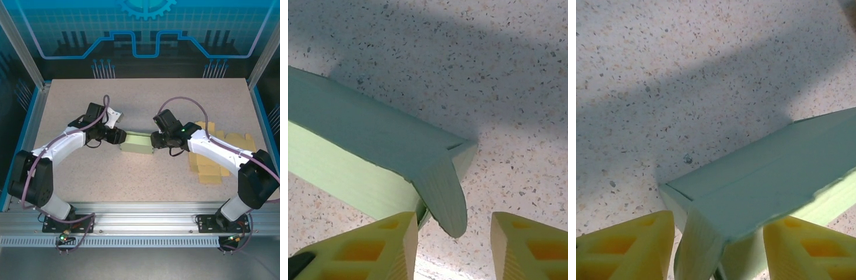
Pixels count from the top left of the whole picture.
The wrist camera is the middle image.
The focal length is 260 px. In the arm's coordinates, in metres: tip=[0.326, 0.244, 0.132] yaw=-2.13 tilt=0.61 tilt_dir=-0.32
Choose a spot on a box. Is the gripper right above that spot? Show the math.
Box: at (335, 125)
Where the gripper would land: (455, 221)
Error right in the image: about -0.043 m
Error up in the image: about 0.036 m
Image right, in the arm's axes = (cos(yaw), sin(yaw)) = (cos(-2.13), sin(-2.13)) = (-0.531, -0.848)
Image up, in the arm's axes = (-sin(yaw), cos(yaw)) = (0.848, -0.531)
Move = error right * image right + error up * image up = -0.043 * (-0.531, -0.848) + 0.036 * (0.848, -0.531) = (0.053, 0.017) m
Goal = tip + move = (0.326, 0.244) + (0.053, 0.017) = (0.379, 0.261) m
Length of the move = sqrt(0.053^2 + 0.017^2) = 0.056 m
Lined up (within 0.02 m)? 0.056 >= 0.02, so no
